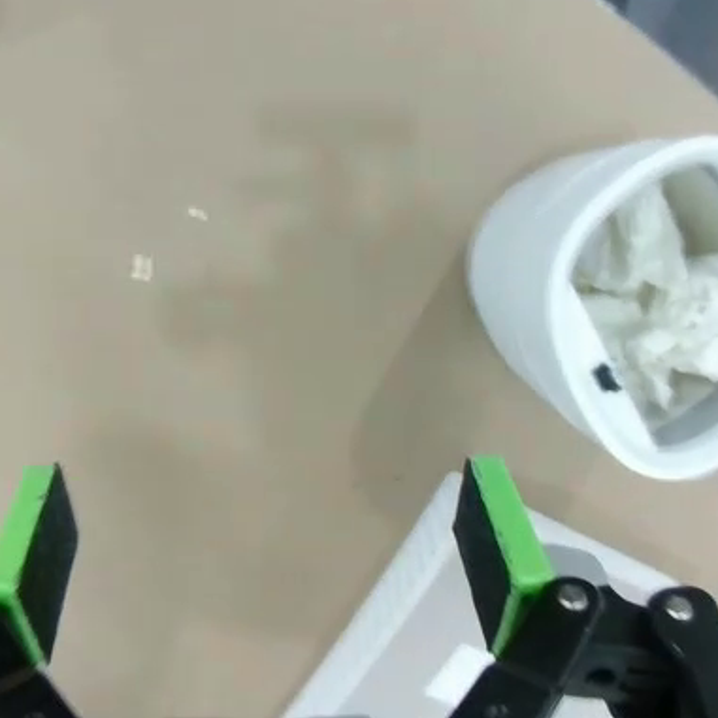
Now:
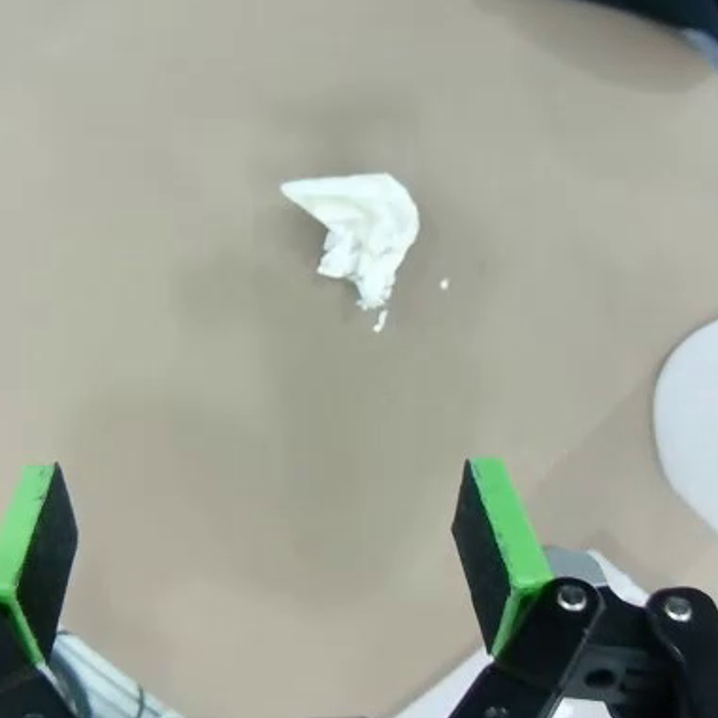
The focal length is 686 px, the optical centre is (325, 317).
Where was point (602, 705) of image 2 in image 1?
hidden
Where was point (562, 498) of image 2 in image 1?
[397, 419]
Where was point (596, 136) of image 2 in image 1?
[323, 18]
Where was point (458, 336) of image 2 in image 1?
[224, 265]
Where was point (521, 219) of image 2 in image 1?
[259, 126]
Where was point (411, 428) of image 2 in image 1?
[203, 374]
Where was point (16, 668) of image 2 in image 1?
on the gripper
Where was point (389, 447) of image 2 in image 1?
[186, 400]
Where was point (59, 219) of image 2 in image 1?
out of view
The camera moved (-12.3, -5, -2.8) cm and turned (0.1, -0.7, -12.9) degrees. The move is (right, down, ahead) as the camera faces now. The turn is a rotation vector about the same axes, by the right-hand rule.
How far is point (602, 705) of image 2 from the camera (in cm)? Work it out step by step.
Match in image 1: hidden, so can't triangulate
Depth: about 44.8 cm
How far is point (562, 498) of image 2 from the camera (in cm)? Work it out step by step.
Match in image 1: (397, 419)
Lens distortion: too large to triangulate
Depth: about 42.0 cm
